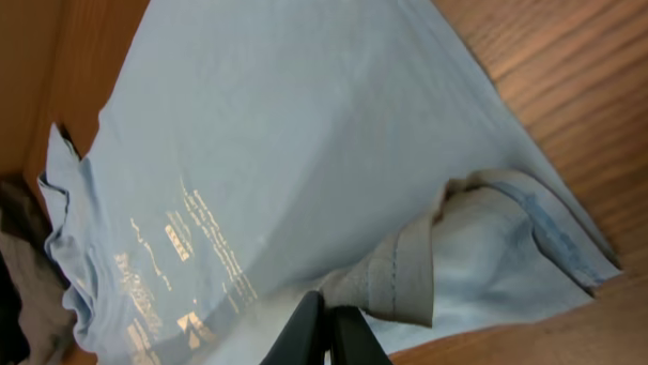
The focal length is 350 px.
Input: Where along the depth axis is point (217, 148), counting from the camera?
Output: Along the camera's viewing axis, point (217, 148) is 0.298 metres out.
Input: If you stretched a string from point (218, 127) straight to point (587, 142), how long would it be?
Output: Point (218, 127) and point (587, 142) are 0.251 metres apart.
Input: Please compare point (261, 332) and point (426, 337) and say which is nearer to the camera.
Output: Of the two, point (261, 332) and point (426, 337), the one nearest the camera is point (426, 337).
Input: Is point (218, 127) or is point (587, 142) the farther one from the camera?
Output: In this photo, of point (218, 127) and point (587, 142), the more distant one is point (218, 127).
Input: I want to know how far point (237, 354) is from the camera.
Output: Judging by eye, point (237, 354) is 0.331 metres from the camera.
